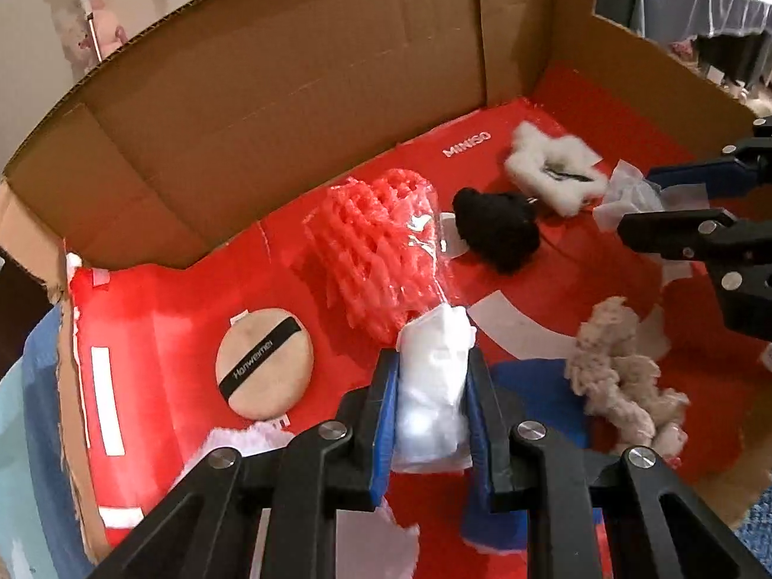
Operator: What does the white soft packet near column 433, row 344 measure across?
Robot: 2 cm
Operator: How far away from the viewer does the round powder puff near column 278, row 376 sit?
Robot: 15 cm
